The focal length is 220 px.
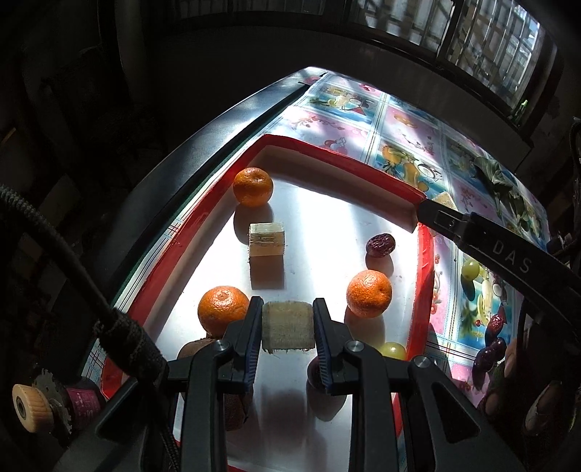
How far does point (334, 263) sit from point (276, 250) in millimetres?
53

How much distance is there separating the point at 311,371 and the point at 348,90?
0.500 m

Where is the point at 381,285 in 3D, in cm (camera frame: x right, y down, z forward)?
(6.7, 2.9, 14.8)

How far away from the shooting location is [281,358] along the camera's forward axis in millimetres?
146

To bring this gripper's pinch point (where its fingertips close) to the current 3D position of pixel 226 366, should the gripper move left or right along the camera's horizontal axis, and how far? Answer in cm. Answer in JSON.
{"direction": "left", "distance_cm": 2.2}

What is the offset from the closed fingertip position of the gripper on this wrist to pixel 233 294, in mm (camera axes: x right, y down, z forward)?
(-35, -3, 9)

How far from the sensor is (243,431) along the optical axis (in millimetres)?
115

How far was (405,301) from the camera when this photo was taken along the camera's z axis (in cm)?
17.8

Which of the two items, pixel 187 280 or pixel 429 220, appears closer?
pixel 429 220

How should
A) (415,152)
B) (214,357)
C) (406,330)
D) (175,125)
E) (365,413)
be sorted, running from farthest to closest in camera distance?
(175,125) → (415,152) → (406,330) → (214,357) → (365,413)

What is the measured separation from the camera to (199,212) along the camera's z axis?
17.6 centimetres

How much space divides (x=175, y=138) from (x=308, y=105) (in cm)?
150.9

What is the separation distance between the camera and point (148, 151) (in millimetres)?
1250

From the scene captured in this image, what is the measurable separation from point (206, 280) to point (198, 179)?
11.8cm

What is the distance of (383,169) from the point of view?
0.880 ft

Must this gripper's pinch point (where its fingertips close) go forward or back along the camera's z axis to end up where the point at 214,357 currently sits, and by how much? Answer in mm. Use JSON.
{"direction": "back", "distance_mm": 62}

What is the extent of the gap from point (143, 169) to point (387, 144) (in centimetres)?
142.5

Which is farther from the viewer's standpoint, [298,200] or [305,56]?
[305,56]

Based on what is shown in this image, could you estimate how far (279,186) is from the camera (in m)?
0.227

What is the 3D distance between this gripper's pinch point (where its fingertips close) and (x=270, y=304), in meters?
0.025

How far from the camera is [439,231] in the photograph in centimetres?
12.3

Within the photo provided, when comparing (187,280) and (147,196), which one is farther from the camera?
(147,196)

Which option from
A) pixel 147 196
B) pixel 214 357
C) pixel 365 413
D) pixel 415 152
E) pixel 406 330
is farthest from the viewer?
pixel 415 152

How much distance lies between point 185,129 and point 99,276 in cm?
174.3

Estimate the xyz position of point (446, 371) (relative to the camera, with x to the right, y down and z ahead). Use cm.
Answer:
(14.9, 11.8, 14.7)

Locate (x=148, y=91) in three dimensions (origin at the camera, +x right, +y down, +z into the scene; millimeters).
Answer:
(-1051, -1159, 1133)

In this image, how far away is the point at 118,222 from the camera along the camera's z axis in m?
0.182
